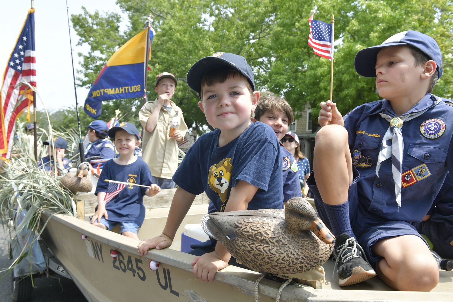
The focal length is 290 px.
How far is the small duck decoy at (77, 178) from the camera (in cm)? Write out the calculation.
Edges: (60, 184), (92, 184)
Real size ~ 30.3 cm
Size in the image = 92 - 60 = 32 px
Depth = focal length * real size / size in the image = 290 * 30.3 / 32 = 274.6 cm
